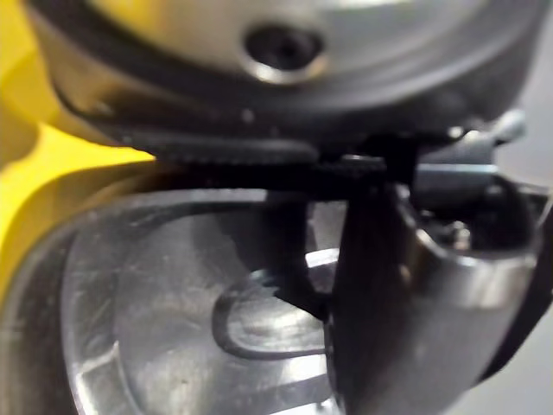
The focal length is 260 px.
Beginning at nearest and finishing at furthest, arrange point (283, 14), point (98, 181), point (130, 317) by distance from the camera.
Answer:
point (283, 14) → point (98, 181) → point (130, 317)

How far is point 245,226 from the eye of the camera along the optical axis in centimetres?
7.2

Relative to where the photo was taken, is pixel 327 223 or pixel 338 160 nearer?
pixel 338 160

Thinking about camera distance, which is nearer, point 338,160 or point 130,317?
point 338,160

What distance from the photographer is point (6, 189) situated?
0.180 feet

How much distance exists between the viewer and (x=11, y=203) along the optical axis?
0.056 meters

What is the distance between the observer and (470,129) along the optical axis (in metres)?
0.045

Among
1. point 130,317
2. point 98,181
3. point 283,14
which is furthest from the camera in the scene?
point 130,317

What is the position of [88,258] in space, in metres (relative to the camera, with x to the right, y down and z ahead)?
(-0.051, 0.010, 0.066)

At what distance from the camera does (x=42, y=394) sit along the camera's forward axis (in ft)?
0.218

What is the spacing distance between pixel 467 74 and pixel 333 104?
2.2cm

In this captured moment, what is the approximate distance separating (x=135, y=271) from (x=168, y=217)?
2.0 cm

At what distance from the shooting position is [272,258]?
0.265 feet

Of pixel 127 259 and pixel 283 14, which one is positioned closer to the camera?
pixel 283 14

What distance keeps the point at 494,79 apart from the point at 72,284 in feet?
0.358

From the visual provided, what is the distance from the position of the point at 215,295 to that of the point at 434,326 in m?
0.061

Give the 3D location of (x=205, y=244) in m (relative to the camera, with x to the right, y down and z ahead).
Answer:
(-0.024, 0.007, 0.074)

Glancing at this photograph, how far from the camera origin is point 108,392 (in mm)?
81

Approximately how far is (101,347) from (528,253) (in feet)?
0.342

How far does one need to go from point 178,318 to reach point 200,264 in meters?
0.021

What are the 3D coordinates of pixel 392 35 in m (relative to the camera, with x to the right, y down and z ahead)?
(0.016, -0.028, 0.039)

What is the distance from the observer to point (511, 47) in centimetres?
6.8

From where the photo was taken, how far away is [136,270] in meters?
0.074
